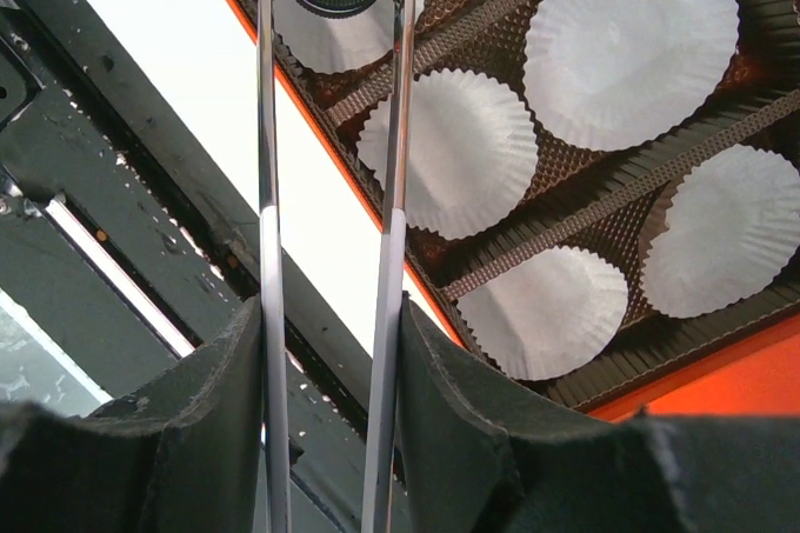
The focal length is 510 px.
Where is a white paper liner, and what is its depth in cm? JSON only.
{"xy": [633, 32], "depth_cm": 24.5}
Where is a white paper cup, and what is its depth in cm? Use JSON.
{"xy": [474, 150], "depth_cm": 25.7}
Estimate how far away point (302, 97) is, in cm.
21.9
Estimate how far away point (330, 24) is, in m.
0.248
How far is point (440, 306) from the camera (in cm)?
25.1
